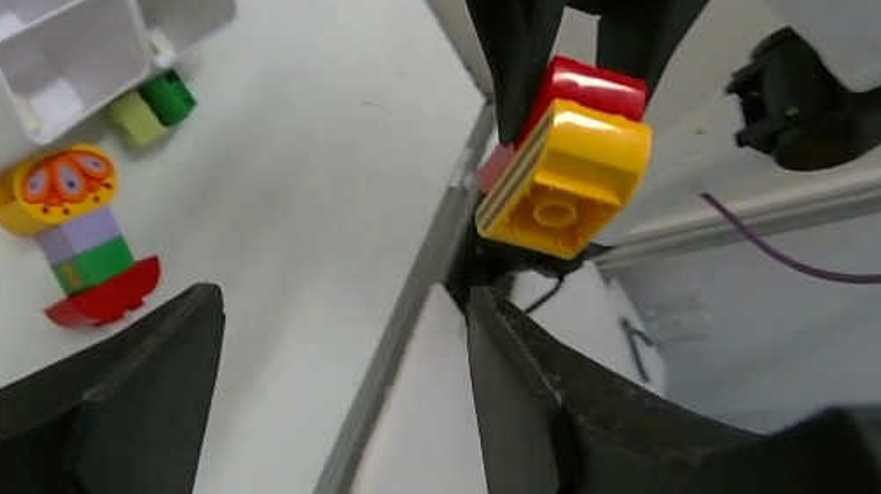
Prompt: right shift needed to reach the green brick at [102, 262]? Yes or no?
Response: No.

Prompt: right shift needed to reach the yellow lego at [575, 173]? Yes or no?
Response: Yes.

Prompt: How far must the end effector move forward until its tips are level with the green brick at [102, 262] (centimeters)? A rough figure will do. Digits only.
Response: 14

